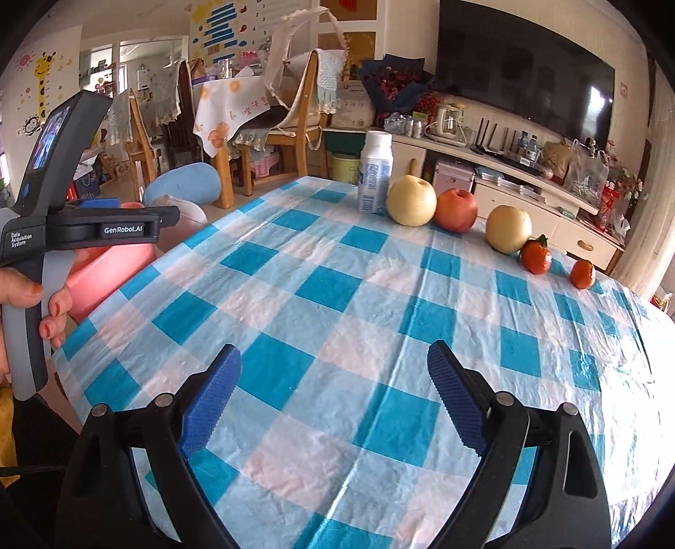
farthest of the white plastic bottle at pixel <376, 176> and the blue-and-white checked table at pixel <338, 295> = the white plastic bottle
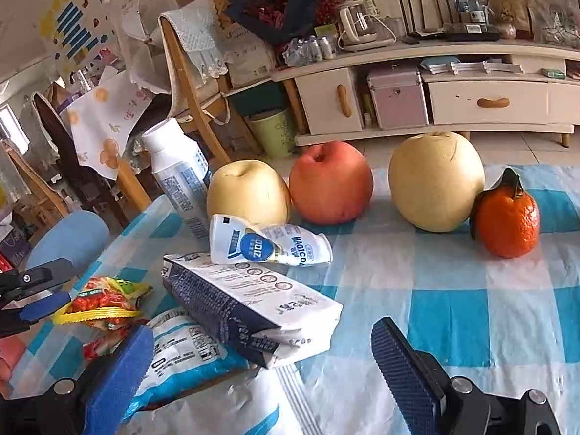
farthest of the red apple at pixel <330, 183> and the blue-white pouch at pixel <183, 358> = the red apple
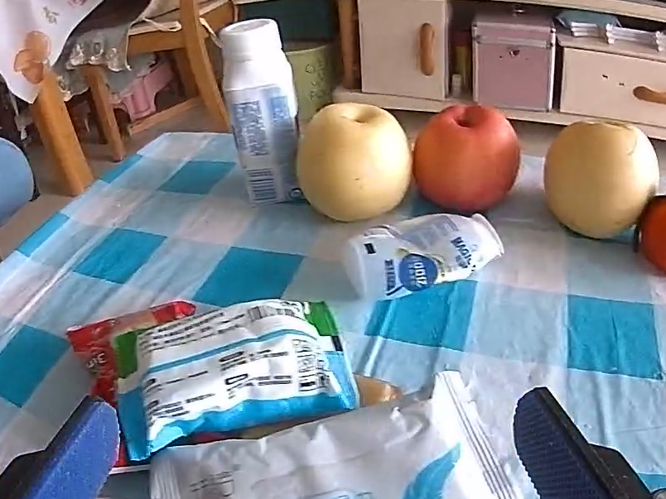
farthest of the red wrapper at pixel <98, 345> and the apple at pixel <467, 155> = the apple
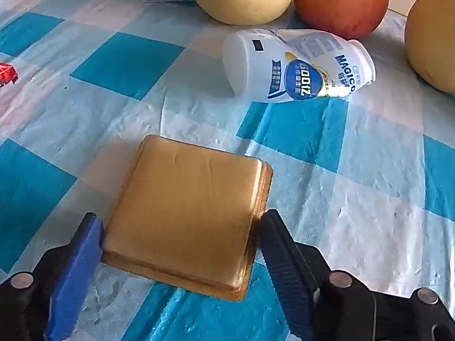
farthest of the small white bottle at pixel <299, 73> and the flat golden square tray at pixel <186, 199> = the small white bottle
